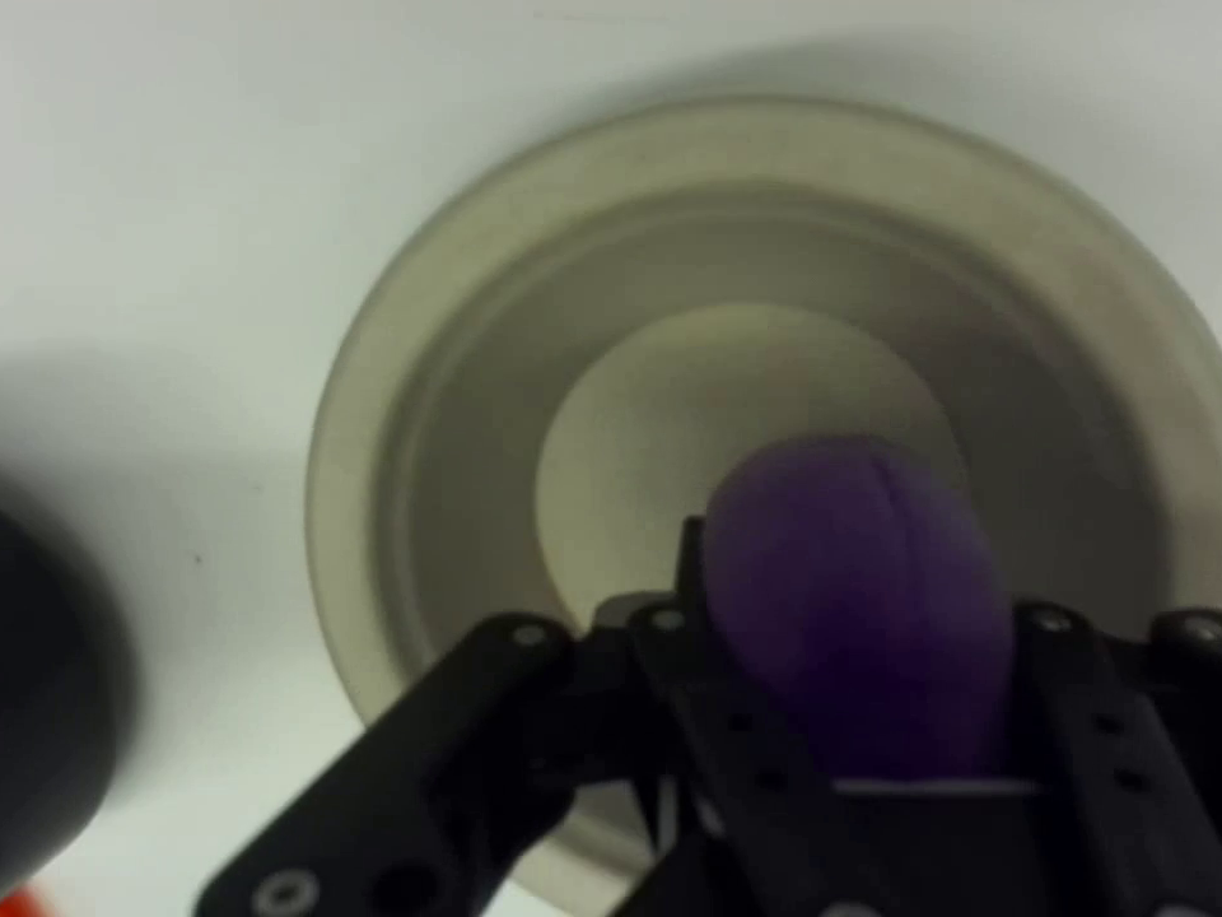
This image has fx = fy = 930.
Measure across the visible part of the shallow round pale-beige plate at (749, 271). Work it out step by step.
True span: about 14.0 cm
Edge pixels: (315, 436), (1208, 334)
Span in the image = sqrt((1208 - 315)^2 + (436 - 334)^2) = 899 px
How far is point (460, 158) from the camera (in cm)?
17.3
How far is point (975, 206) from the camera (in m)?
0.13
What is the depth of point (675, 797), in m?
0.10
